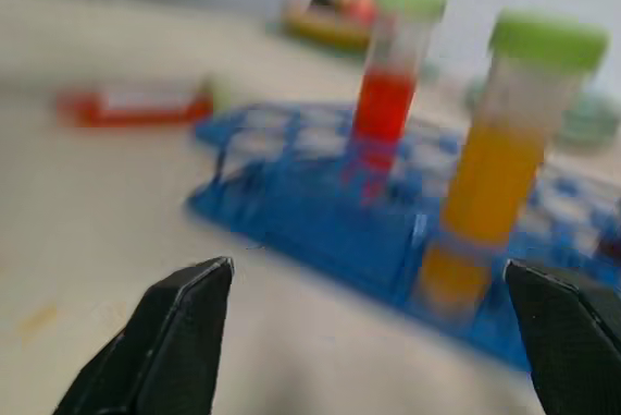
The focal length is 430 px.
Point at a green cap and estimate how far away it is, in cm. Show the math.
Pixel: (566, 45)
Edges: (494, 28), (604, 54)
Span in pixels = sqrt((604 - 494)**2 + (54 - 28)**2) = 113 px
True span ~ 3.1 cm
Depth = focal length * true span / span in pixels = 430 * 3.1 / 113 = 11.8 cm
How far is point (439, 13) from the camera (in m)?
0.195
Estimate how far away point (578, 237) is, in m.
0.195
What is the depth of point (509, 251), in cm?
16.0
